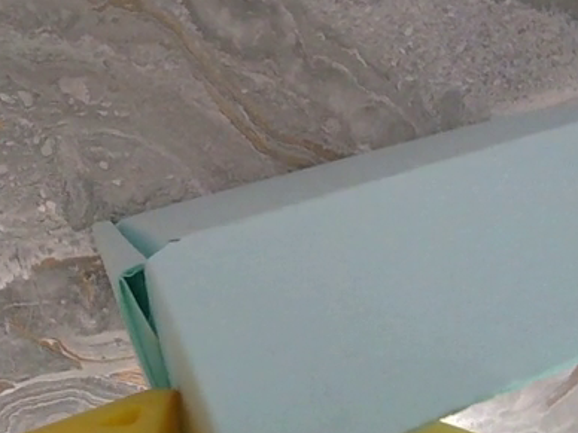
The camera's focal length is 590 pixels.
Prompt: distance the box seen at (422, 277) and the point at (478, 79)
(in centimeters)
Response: 15.9 cm

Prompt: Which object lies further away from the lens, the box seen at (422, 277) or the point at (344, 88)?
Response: the point at (344, 88)

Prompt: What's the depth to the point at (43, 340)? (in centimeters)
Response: 18.0 cm

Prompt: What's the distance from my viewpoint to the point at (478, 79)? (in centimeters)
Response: 23.4 cm

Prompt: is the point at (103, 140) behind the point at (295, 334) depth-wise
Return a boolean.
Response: true

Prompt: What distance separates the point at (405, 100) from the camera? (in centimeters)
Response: 22.3 cm

